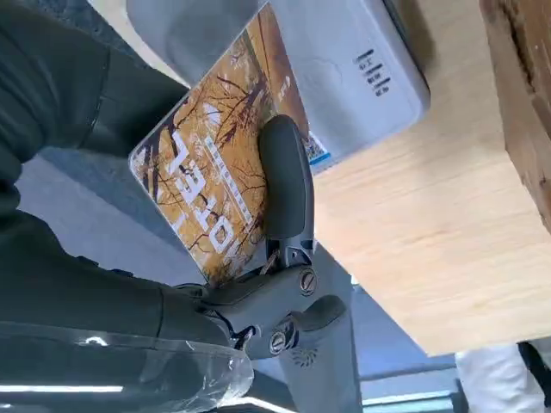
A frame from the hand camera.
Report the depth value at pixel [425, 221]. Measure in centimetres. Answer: Approx. 28.7 cm.
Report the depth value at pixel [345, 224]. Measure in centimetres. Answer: Approx. 29.2 cm.
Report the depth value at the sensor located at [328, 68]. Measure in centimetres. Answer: Approx. 16.4 cm.
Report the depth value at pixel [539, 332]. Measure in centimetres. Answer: Approx. 45.5 cm.
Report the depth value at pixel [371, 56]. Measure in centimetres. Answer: Approx. 16.0 cm.
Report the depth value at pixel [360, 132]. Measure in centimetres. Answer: Approx. 18.7 cm.
